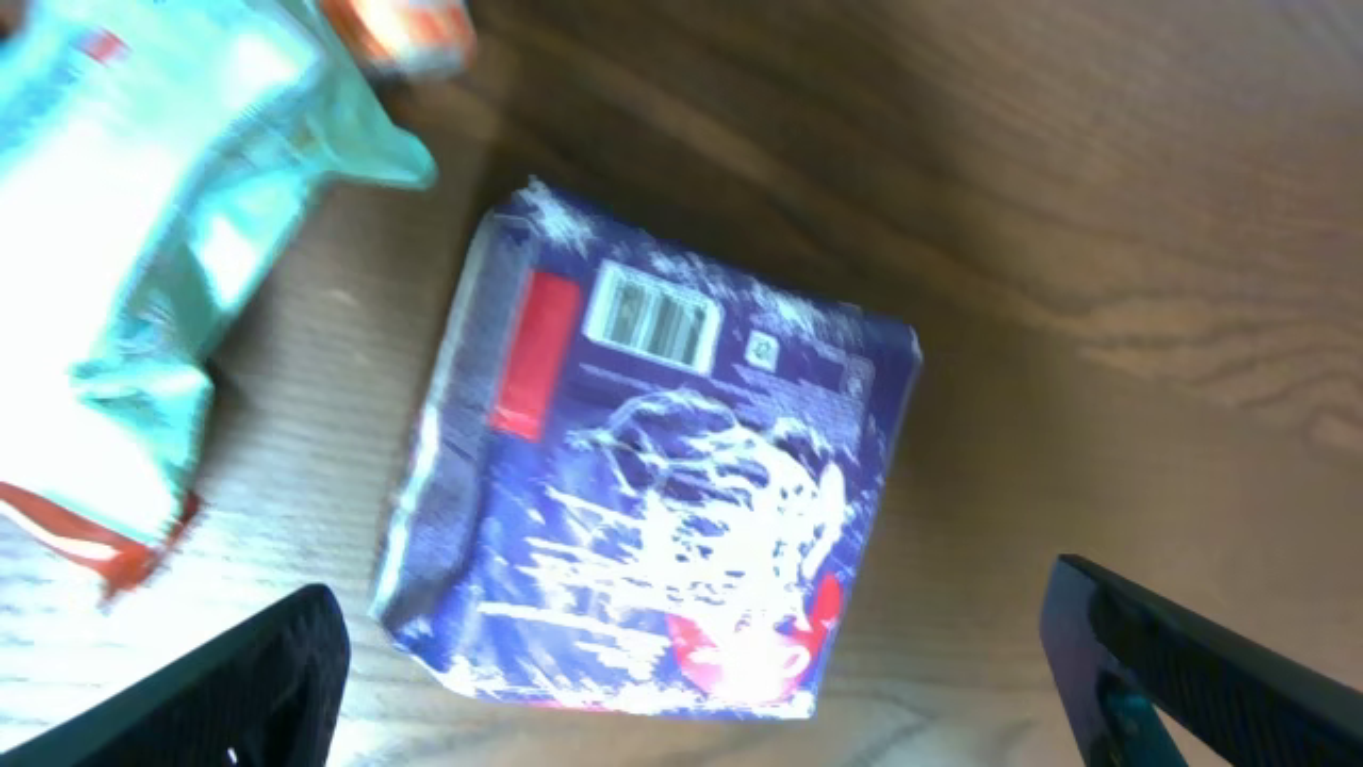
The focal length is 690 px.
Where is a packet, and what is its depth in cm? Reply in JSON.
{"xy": [654, 433], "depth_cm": 16.7}
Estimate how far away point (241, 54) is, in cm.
12.3
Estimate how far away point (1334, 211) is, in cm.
39.2
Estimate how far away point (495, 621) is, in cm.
16.1
